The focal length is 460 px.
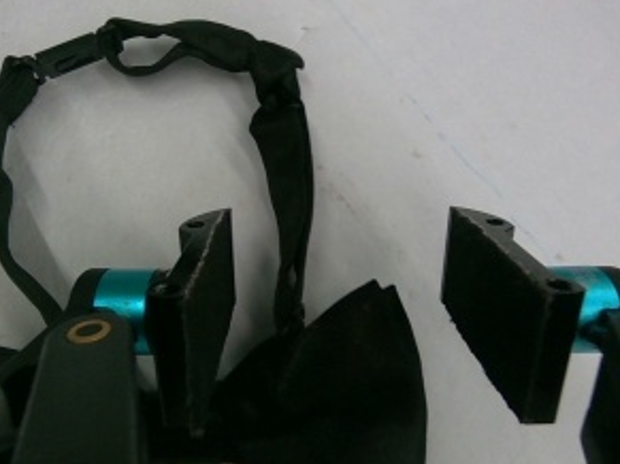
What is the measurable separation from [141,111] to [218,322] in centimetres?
7.3

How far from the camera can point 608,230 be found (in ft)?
0.46

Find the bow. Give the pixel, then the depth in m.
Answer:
[341,384], 0.084 m

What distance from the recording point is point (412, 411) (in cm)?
8.6

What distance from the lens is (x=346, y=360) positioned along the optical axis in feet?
0.27

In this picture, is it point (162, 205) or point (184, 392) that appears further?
point (162, 205)

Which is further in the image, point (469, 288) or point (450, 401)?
point (450, 401)

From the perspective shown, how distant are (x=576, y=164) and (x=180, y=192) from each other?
0.12 m

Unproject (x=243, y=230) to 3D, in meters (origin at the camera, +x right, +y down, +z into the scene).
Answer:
(-0.017, 0.000, 0.121)

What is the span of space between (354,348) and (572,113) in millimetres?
117

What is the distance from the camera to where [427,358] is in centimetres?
11.9

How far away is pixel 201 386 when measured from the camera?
0.07m

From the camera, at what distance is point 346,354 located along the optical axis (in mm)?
84

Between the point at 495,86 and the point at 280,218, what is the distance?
0.09 metres

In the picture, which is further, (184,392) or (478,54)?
(478,54)

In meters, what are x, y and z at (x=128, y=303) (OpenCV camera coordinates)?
(-0.028, 0.011, 0.070)

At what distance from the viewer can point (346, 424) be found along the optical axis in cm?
8.5

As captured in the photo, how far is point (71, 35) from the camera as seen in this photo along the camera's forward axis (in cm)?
13.1

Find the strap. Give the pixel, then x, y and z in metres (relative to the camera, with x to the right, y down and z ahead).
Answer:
(282, 152), at (-0.007, -0.021, 0.123)
